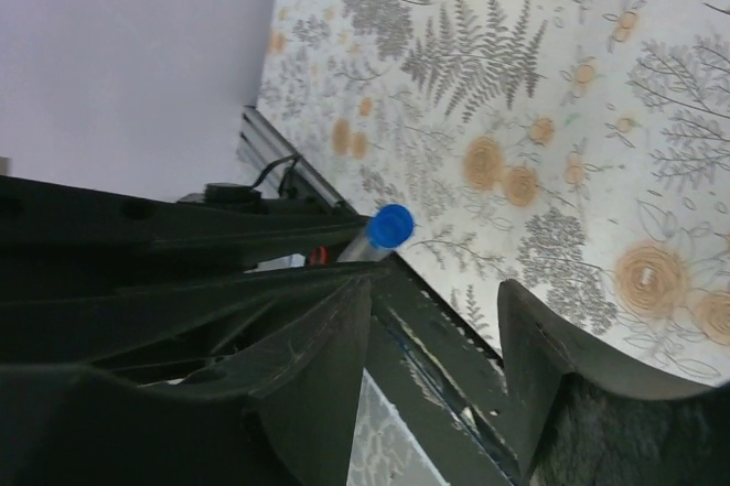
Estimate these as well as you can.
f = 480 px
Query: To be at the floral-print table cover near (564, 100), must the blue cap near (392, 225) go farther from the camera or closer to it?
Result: farther
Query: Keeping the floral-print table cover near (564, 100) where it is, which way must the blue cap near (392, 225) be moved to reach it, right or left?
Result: right
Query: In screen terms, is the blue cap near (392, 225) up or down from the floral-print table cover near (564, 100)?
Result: down
